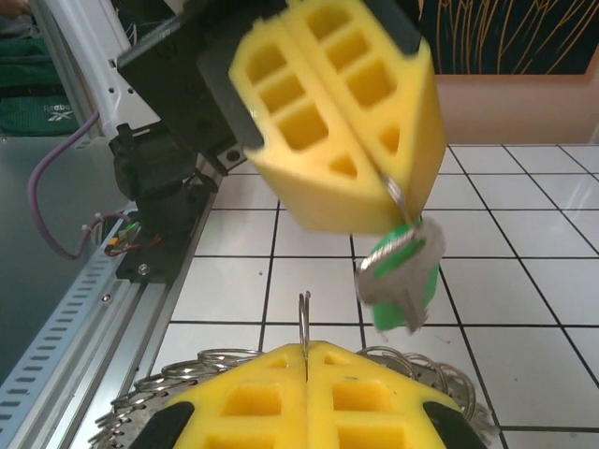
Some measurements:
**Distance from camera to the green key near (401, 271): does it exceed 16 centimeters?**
no

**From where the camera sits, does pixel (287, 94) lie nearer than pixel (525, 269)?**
yes

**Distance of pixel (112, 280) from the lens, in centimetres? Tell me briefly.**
Relative to the camera, pixel (112, 280) sits at a depth of 43.0 centimeters.

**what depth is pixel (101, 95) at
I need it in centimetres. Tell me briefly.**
In camera coordinates, pixel (101, 95) has a depth of 37.2 centimeters.

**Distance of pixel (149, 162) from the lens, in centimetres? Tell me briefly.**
Pixel (149, 162) is at a depth of 39.5 centimeters.

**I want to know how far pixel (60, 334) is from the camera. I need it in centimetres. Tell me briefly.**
Seen from the camera, pixel (60, 334) lies at a depth of 37.3 centimeters.

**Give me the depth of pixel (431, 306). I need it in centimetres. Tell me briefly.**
Pixel (431, 306) has a depth from the camera of 39.0 centimeters.

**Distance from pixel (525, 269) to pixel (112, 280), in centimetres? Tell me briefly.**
Straight-line distance, pixel (112, 280) to pixel (525, 269): 48.5 centimeters.

